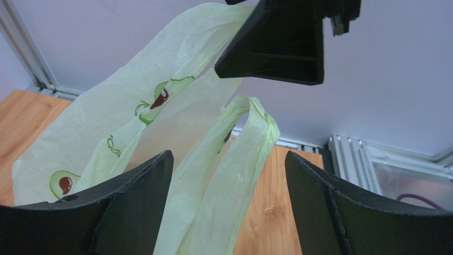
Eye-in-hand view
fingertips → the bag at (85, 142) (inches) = 7.4
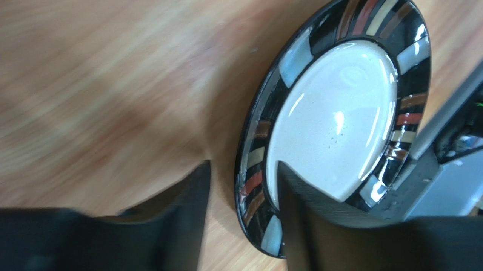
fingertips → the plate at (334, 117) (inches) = 3.9
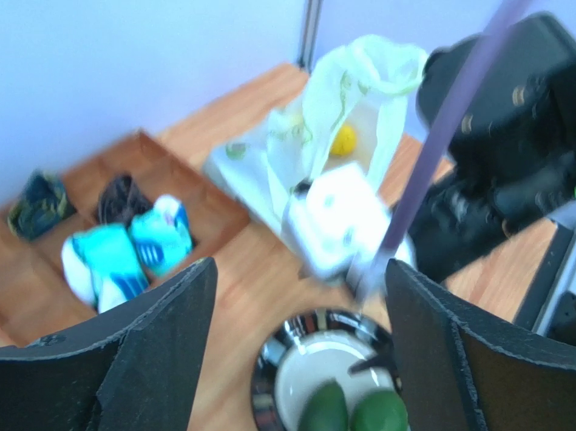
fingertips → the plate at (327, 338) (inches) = 17.1
